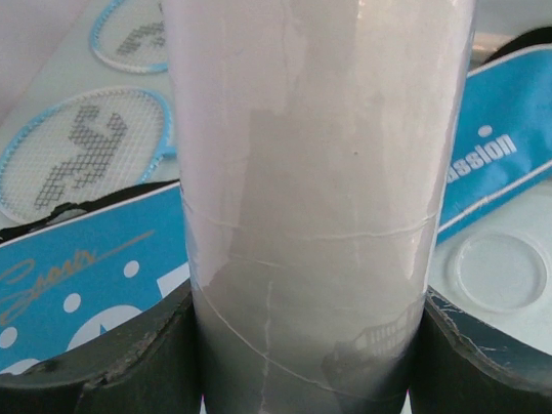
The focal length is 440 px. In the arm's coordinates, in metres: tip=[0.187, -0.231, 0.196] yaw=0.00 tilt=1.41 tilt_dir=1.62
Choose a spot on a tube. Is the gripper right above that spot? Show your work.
Tube: pixel (319, 68)
Going straight down, the gripper lands at: (310, 281)
Error right in the image ≈ 0.028 m
Error up in the image ≈ -0.004 m
Image right, in the arm's axes = (cos(yaw), sin(yaw)) = (cos(0.00), sin(0.00)) = (1.000, 0.000)
Image up, in the arm's axes = (-sin(yaw), cos(yaw)) = (0.000, 1.000)
Move = error right × image right + error up × image up = 0.028 × (1.000, 0.000) + (-0.004) × (0.000, 1.000) = (0.028, -0.004) m
Target = tip + move = (0.187, -0.231) + (0.028, -0.004) = (0.215, -0.235) m
Distance to move = √(0.028² + (-0.004)²) = 0.028 m
Lined up (within 0.02 m)? 0.028 ≥ 0.02, so no
